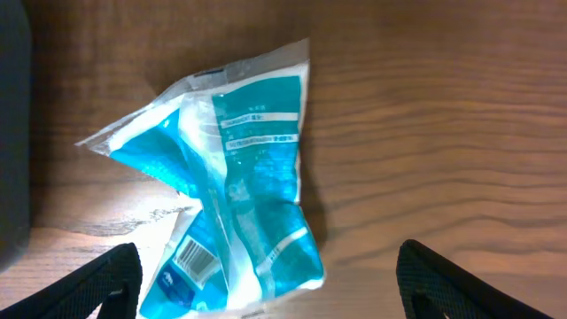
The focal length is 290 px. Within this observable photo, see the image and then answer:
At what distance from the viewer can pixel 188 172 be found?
0.149 metres

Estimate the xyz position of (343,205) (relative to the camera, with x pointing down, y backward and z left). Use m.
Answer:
(0.033, -0.201, -0.044)

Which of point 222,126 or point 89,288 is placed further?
point 222,126

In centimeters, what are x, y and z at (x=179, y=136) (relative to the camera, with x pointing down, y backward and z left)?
(-1.1, -14.6, 5.1)

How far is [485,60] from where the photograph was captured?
0.601 ft

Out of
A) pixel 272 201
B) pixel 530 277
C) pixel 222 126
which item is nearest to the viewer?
pixel 222 126

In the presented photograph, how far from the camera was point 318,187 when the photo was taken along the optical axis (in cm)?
19.8

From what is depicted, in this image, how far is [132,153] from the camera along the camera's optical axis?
0.146m

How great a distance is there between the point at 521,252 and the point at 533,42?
14.7 cm

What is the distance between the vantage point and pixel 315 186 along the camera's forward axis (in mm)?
198

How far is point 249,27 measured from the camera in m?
0.177

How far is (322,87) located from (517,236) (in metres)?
0.180

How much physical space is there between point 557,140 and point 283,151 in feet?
0.623

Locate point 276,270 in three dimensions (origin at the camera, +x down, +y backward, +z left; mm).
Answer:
(63, -161, 2)

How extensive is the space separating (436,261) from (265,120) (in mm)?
105

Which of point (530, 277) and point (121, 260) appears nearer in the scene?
point (121, 260)

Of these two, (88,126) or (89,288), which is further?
(88,126)

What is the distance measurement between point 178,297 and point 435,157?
180mm

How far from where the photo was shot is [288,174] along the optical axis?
0.167 m

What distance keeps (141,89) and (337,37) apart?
0.423 ft

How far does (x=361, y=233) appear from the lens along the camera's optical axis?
0.206 meters

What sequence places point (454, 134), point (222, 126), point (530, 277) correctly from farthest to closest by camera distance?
1. point (530, 277)
2. point (454, 134)
3. point (222, 126)

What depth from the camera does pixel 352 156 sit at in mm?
194
